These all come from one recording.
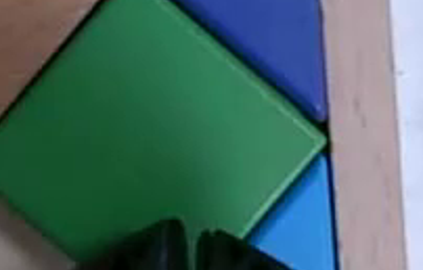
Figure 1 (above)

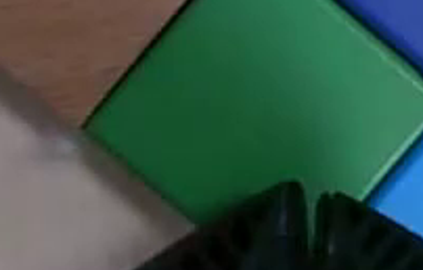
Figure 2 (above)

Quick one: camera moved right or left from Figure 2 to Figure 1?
right
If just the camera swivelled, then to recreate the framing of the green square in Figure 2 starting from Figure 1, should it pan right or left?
left
